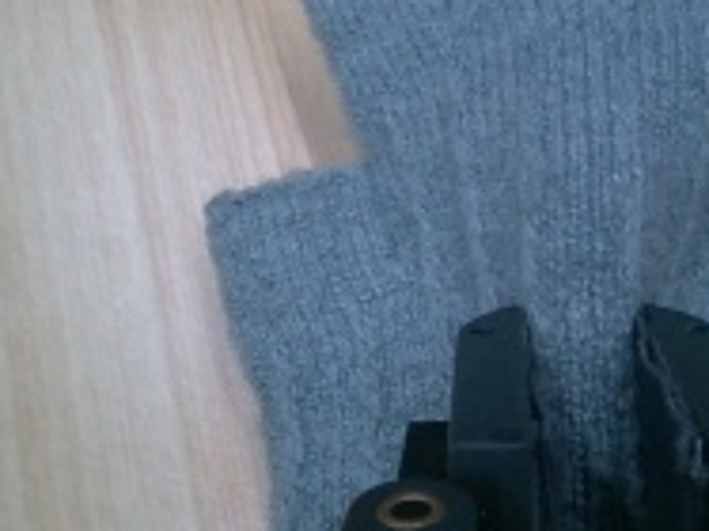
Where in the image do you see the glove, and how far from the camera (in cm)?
(600, 111), 9.8 cm

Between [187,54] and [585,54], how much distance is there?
9.0 centimetres

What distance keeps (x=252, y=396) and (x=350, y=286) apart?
4.2cm

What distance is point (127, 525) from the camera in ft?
0.452

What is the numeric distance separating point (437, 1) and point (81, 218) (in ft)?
0.263

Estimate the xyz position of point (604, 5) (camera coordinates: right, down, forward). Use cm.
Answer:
(3.2, -3.3, 10.3)

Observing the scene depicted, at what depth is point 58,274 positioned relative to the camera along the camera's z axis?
6.16 inches

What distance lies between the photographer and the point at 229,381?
0.467ft

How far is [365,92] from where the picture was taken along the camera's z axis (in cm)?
11.5

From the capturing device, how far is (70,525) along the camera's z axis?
0.459ft

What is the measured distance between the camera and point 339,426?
0.102 meters

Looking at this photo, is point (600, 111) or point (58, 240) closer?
point (600, 111)

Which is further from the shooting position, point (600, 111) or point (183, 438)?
point (183, 438)

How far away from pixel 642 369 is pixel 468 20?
5.3 cm

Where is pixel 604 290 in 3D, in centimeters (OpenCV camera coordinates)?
(2.9, 0.3, 9.4)

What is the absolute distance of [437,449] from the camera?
0.276 feet

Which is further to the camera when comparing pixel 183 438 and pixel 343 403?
pixel 183 438

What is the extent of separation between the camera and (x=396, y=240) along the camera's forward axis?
10.8 cm
